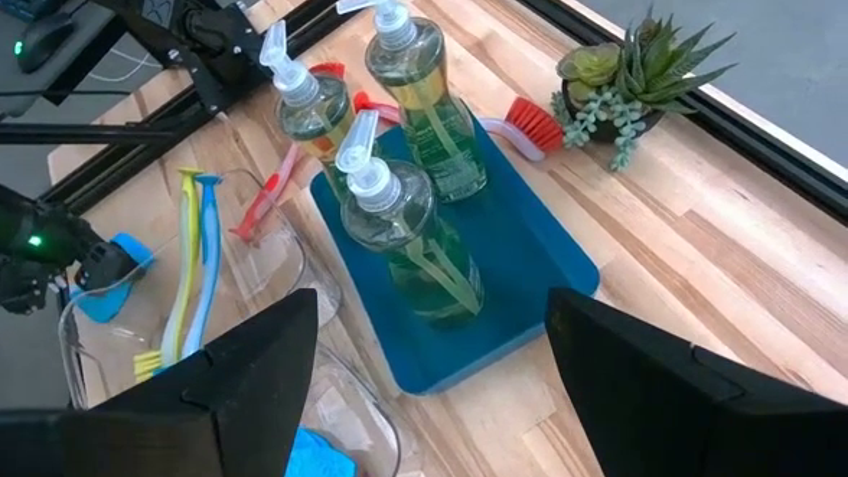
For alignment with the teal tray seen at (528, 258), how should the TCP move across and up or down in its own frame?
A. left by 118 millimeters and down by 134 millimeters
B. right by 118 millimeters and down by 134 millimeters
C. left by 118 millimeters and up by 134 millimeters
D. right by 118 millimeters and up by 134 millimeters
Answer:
B
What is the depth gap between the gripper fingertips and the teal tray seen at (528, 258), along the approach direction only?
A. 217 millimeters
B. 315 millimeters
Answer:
B
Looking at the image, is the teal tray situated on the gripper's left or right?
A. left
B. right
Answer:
B
